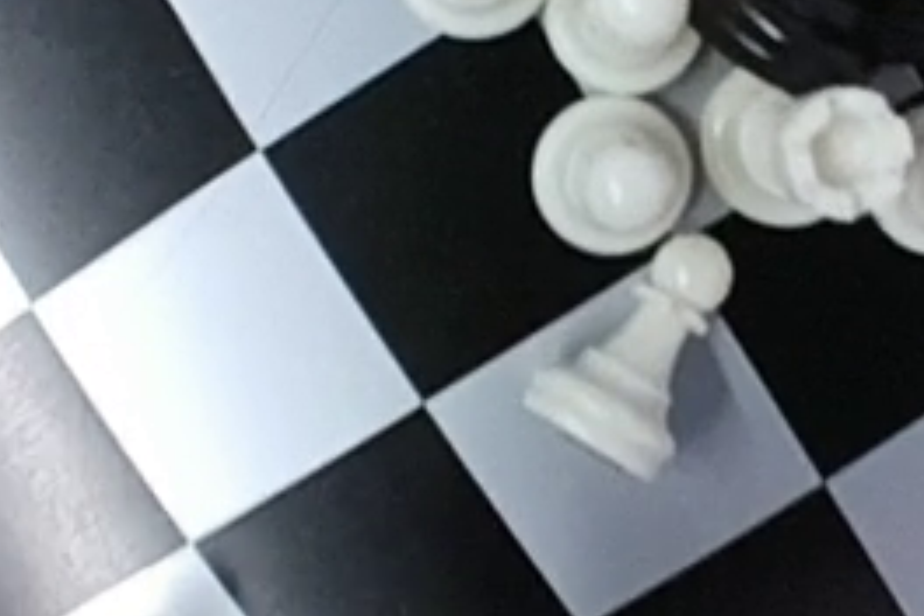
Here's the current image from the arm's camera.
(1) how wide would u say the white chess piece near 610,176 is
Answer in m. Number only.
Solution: 0.016
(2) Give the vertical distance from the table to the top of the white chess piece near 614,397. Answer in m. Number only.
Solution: 0.024
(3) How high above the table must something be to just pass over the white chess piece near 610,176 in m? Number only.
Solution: 0.025
